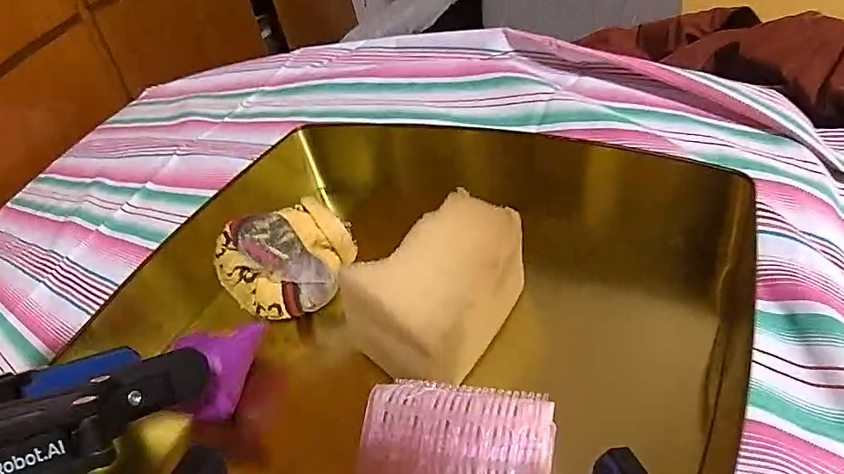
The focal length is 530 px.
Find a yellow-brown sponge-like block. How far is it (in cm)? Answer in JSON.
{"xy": [422, 310], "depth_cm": 19.6}
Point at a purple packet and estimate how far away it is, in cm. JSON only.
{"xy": [231, 353], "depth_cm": 21.8}
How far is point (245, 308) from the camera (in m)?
0.26
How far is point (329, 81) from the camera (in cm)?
48.6
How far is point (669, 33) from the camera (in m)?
0.49
